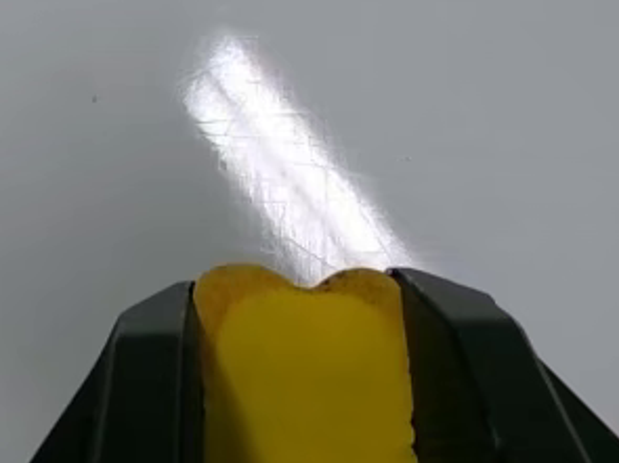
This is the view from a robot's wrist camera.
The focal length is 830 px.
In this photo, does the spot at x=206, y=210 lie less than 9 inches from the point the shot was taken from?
yep
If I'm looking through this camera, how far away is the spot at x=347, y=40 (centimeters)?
13.8 centimeters
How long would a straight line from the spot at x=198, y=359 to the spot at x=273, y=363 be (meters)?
0.009 meters
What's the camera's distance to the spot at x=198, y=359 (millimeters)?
89 millimeters
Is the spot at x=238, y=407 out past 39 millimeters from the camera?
yep
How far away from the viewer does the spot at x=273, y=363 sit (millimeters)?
92 millimeters
